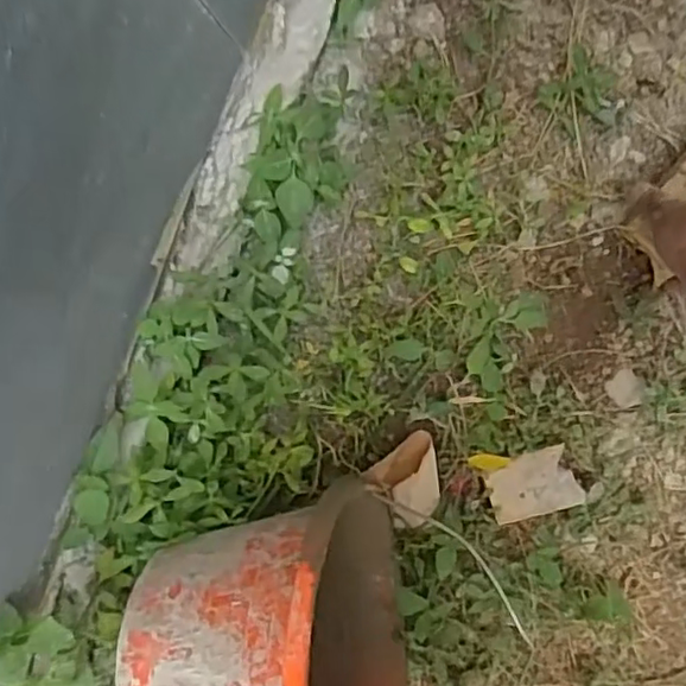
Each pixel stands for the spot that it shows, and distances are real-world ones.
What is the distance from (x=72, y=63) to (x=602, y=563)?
0.558 metres

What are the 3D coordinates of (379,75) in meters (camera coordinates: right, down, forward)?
(0.030, -0.220, 0.571)

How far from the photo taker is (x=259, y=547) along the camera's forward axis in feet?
1.597

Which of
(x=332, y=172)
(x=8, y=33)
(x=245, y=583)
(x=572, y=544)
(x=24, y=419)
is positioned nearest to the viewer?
(x=8, y=33)

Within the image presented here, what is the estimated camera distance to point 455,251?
577 millimetres

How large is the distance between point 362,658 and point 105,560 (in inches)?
9.20

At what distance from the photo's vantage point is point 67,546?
547mm

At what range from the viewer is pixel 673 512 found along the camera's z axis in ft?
1.981

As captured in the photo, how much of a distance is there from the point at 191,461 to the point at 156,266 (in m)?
0.163

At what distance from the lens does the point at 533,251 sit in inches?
22.91

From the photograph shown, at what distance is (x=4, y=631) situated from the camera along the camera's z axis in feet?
1.552

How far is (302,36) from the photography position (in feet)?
1.710

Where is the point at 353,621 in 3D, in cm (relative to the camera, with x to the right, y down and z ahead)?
(0.9, 24.5, 61.1)

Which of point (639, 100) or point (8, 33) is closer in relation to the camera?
point (8, 33)

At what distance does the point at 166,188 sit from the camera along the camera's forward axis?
1.457 feet

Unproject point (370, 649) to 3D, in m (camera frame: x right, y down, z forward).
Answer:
(0.024, 0.266, 0.602)

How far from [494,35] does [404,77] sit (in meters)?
0.083

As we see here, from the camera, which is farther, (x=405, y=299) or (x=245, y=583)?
(x=405, y=299)

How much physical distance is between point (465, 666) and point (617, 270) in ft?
1.239

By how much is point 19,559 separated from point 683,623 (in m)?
0.546

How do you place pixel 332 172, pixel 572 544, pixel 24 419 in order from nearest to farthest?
1. pixel 24 419
2. pixel 332 172
3. pixel 572 544

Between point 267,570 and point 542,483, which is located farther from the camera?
point 542,483

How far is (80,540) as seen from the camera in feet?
1.821
